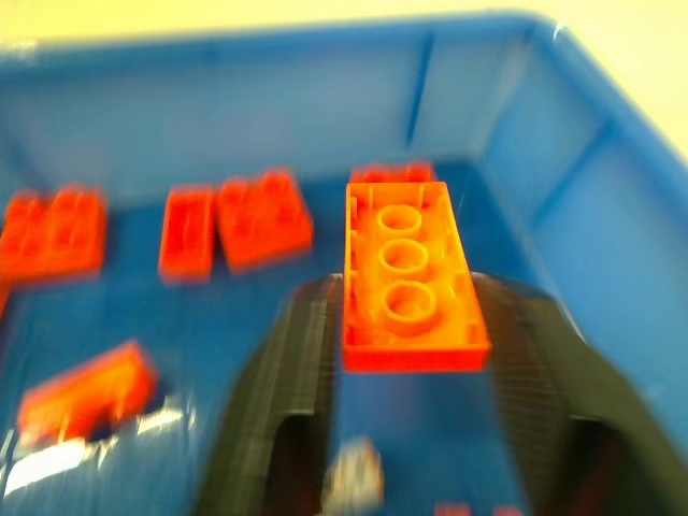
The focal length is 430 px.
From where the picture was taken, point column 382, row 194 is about 13 centimeters away.
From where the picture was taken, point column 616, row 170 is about 14 centimeters away.
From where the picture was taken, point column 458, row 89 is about 19 centimeters away.
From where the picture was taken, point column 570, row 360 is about 6 centimeters away.
